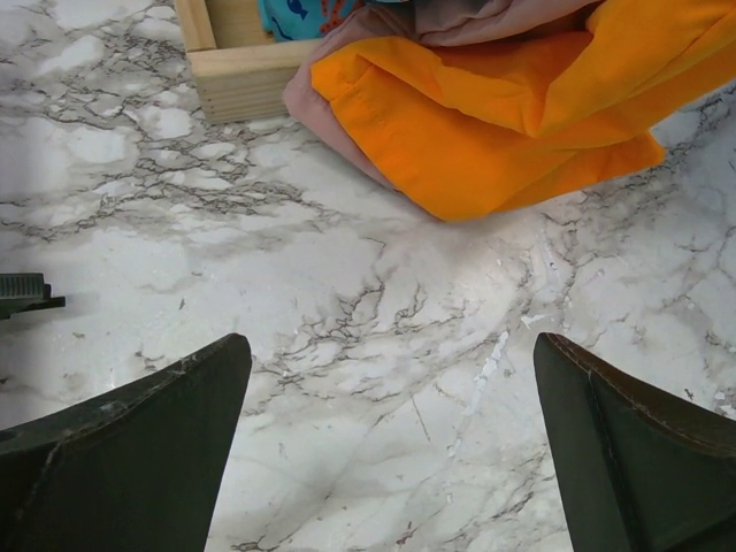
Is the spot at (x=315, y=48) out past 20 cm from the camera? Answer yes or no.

Yes

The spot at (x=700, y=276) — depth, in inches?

13.9 in from the camera.

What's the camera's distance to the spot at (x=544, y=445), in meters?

0.309 m.

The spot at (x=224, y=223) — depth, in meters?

That's 0.318 m.

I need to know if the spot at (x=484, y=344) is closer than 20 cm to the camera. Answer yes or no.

No

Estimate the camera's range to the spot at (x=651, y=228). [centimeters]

The camera is 35.7 cm from the spot at (x=651, y=228).

